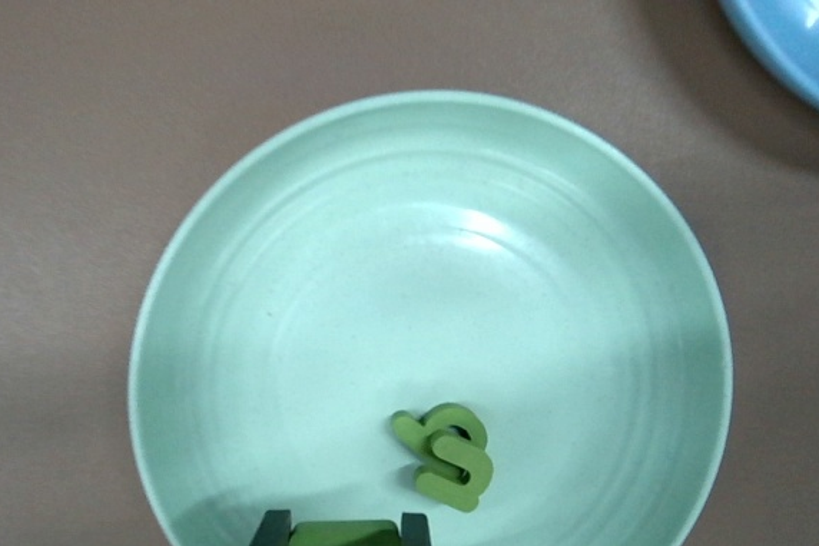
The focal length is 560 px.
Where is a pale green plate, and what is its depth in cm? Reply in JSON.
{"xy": [414, 251], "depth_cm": 19.8}
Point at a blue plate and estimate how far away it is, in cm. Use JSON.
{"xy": [786, 32], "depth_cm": 18.3}
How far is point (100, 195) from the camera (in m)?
0.199
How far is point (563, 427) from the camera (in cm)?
20.8
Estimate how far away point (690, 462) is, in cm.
19.2
